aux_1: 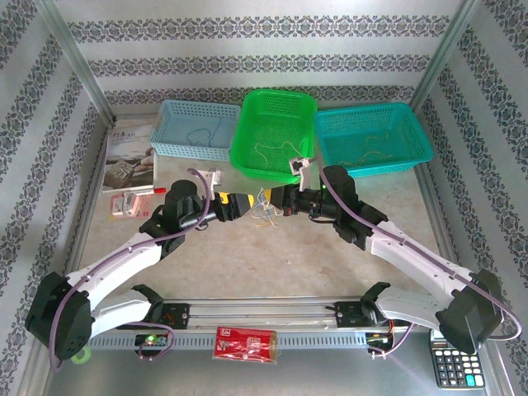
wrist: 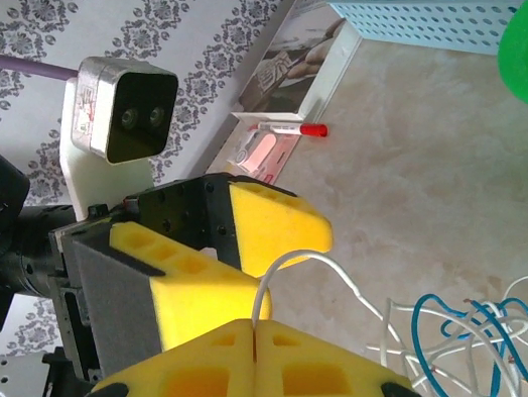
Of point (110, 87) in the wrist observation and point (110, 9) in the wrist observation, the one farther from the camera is point (110, 9) in the wrist observation.
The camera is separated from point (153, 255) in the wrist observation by 13.8 cm.
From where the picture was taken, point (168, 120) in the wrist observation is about 19.4 cm away.
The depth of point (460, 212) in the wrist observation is 34.7 cm.
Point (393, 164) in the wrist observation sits 42.2 cm from the camera.
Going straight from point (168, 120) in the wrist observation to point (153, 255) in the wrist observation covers 8.2 cm.
